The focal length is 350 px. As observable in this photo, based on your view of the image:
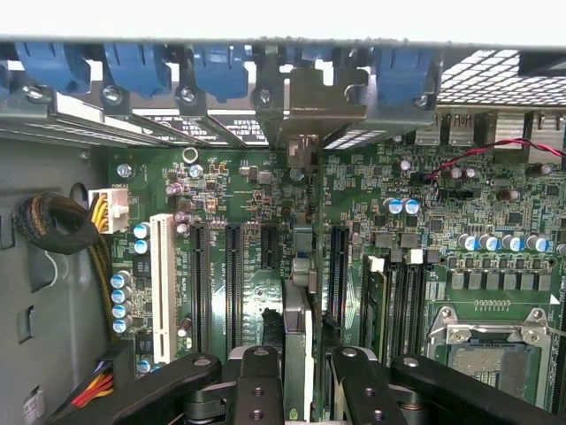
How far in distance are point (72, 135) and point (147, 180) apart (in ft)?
0.215

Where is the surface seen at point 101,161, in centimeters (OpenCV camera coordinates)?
(-10.7, -3.2, 20.4)

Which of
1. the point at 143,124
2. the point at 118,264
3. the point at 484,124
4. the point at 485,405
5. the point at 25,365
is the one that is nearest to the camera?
the point at 485,405

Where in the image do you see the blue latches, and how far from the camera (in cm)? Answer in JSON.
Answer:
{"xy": [219, 72], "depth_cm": 7.9}

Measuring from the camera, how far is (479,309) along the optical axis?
210 millimetres

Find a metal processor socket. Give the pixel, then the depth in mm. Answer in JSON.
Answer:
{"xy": [486, 340], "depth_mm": 210}

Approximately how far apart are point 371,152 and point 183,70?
0.136m

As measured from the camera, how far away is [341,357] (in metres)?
0.105

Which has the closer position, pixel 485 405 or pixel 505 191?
pixel 485 405

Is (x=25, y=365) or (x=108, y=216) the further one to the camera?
(x=108, y=216)

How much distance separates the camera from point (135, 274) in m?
0.206

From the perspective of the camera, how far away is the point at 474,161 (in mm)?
199

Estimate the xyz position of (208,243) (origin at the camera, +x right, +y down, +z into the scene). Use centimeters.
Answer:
(-4.3, 1.6, 20.5)

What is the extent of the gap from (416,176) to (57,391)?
222 mm

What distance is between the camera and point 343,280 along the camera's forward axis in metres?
0.205

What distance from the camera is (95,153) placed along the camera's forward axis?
0.643ft

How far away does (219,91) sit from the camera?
84 mm

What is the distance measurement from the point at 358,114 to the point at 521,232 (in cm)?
17.0

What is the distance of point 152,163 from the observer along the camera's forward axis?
201mm
